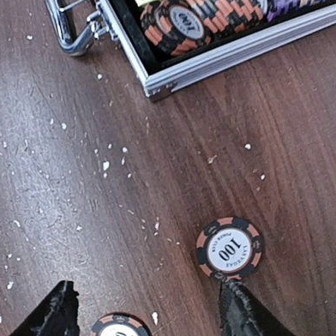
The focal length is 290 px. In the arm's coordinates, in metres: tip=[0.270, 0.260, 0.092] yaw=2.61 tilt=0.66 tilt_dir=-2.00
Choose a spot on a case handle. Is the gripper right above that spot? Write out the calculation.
Case handle: at (56, 8)
Where the gripper would land: (158, 258)
Error right in the image ≈ -0.073 m
Error up in the image ≈ 0.177 m
Image right, in the arm's axes = (cos(yaw), sin(yaw)) = (cos(2.61), sin(2.61)) = (-0.862, 0.507)
Image up, in the arm's axes = (-sin(yaw), cos(yaw)) = (-0.507, -0.862)
Move = error right × image right + error up × image up = -0.073 × (-0.862, 0.507) + 0.177 × (-0.507, -0.862) = (-0.027, -0.190) m
New position = tip + move = (0.270, 0.260) + (-0.027, -0.190) = (0.243, 0.070) m
Length of the move = √((-0.027)² + (-0.190)²) = 0.192 m
Lined up (within 0.02 m)? 0.192 ≥ 0.02, so no
